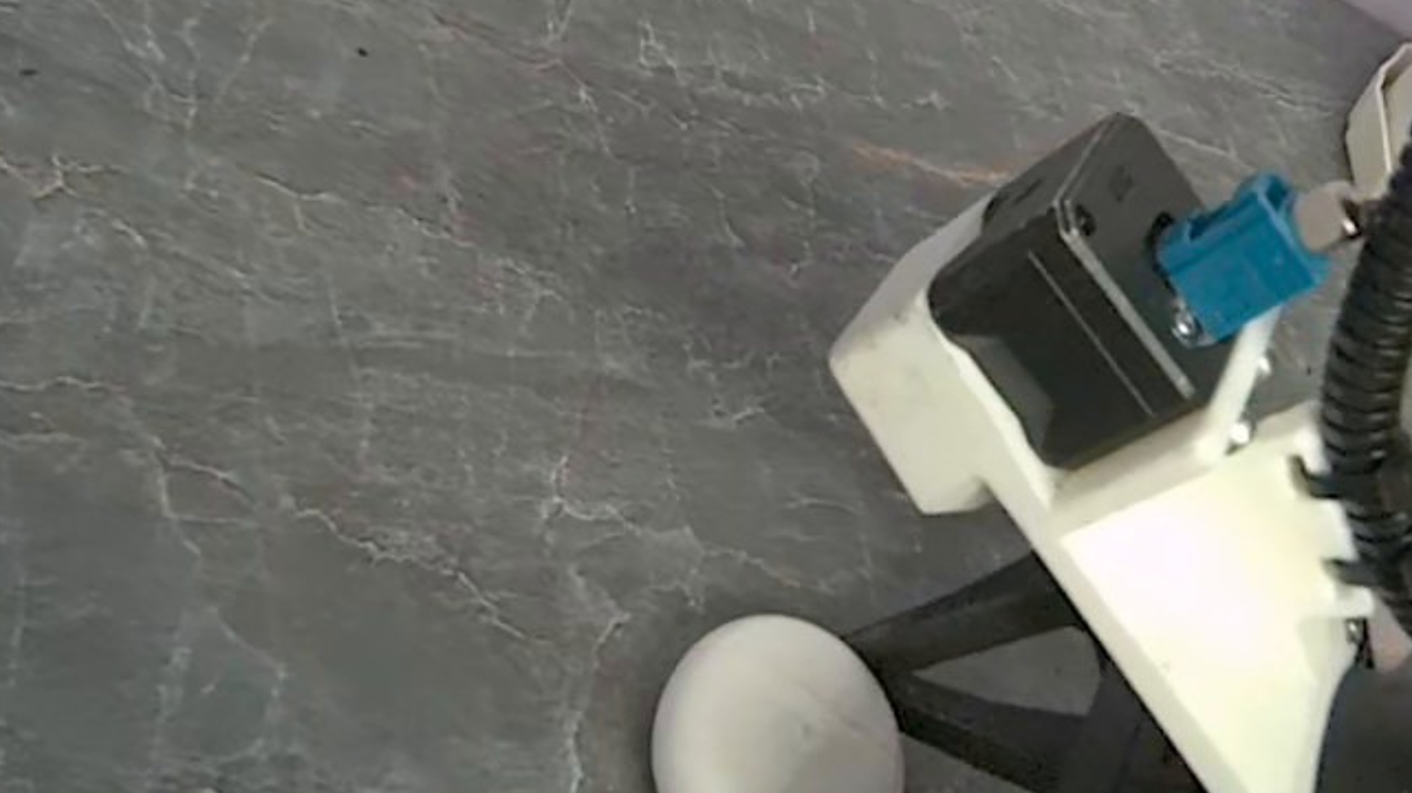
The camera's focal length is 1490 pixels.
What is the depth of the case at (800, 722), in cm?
29.6
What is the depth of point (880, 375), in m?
0.196
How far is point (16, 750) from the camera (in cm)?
22.9
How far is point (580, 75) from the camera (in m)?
0.362
